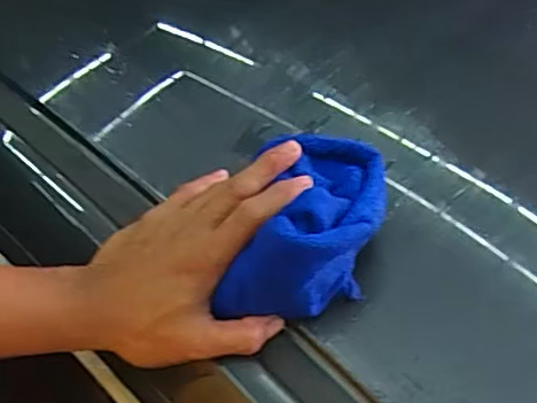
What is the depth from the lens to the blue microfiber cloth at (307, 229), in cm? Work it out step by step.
Edge pixels: (298, 133), (298, 319)
Real size across the view ~ 12.2 cm
Apparent size = 319 - 133 = 186 px
Focal length ~ 650 px
Distance = focal length * real size / apparent size = 650 * 12.2 / 186 = 42.6 cm
